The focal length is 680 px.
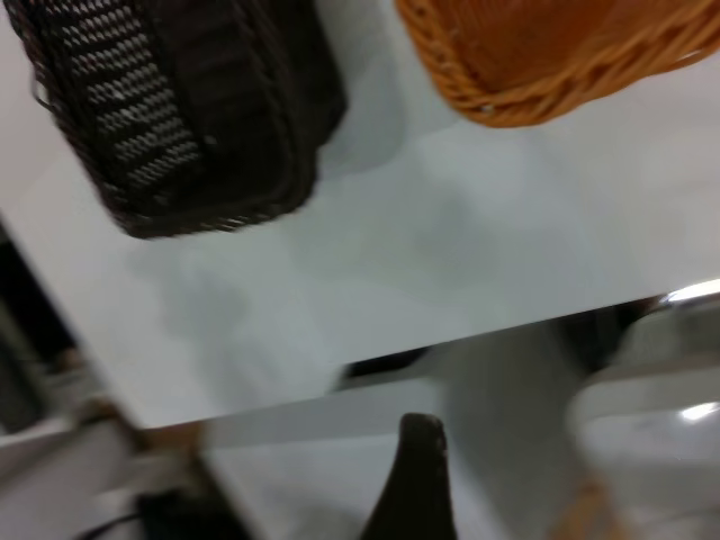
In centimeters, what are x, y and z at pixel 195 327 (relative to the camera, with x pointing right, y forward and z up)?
(-16.7, 72.1, -5.5)

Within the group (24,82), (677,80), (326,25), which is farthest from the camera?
(24,82)

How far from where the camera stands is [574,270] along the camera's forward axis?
394mm

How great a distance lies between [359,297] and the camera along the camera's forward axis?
527 mm

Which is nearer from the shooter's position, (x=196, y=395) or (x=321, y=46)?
(x=321, y=46)

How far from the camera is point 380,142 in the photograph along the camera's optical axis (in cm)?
44.8

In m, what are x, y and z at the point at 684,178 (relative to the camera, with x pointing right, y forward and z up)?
(0.160, 0.333, 0.047)

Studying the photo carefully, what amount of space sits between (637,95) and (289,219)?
28.5 cm

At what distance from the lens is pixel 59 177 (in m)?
0.769

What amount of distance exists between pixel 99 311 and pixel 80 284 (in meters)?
0.041

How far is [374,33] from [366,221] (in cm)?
12.9

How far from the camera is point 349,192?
0.486 meters

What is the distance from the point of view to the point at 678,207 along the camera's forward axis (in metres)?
0.341

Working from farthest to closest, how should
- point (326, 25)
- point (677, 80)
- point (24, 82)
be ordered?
1. point (24, 82)
2. point (326, 25)
3. point (677, 80)

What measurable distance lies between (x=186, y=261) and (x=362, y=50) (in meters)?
0.325

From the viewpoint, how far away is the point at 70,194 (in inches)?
30.33

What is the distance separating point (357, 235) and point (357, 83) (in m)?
0.111

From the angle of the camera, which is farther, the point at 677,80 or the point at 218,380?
the point at 218,380

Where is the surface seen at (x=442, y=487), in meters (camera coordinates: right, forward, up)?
(0.013, 0.098, -0.030)

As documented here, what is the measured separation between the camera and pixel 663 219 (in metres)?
0.348

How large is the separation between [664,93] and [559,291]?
0.128m

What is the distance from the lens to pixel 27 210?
86.9 centimetres
